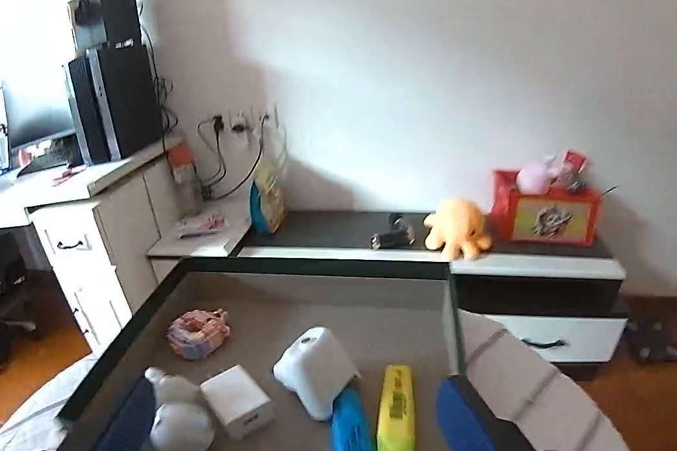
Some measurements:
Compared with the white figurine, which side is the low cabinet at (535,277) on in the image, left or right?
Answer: right
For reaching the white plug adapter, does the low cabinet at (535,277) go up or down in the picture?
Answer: down
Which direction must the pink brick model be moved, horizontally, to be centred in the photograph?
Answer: right
